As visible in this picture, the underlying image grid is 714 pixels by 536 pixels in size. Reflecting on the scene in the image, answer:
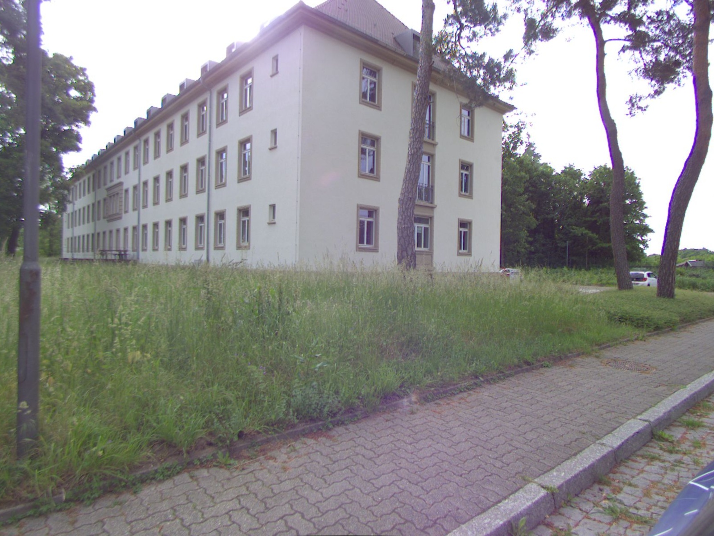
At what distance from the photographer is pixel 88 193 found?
176 ft

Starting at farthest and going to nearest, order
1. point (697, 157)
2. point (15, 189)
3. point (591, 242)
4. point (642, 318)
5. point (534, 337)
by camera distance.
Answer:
point (591, 242), point (15, 189), point (697, 157), point (642, 318), point (534, 337)

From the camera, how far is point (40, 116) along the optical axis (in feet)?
8.64

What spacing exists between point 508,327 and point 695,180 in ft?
39.0

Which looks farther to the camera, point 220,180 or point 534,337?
point 220,180

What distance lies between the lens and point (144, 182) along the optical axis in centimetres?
3690

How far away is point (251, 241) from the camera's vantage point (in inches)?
894

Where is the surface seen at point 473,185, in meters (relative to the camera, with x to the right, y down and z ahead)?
(7.36, -5.02, 28.15)

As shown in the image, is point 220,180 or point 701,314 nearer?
point 701,314

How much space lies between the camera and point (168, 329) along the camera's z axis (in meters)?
4.59

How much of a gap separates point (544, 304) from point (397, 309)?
3.34 meters

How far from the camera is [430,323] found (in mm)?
6402

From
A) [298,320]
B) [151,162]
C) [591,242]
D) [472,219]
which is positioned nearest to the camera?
[298,320]

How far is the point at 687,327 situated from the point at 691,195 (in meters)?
5.84

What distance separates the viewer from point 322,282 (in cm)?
795

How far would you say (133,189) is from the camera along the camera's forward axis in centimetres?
3926

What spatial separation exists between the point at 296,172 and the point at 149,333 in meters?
15.4

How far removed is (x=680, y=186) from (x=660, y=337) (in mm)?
8154

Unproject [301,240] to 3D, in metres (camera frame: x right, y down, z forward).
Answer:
(-2.47, -1.18, 19.56)

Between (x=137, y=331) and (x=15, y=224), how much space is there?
45.6 metres

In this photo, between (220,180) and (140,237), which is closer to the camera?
(220,180)

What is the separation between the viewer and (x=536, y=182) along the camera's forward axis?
70906 millimetres

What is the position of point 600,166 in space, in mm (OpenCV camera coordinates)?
(34443, -13809, 63311)
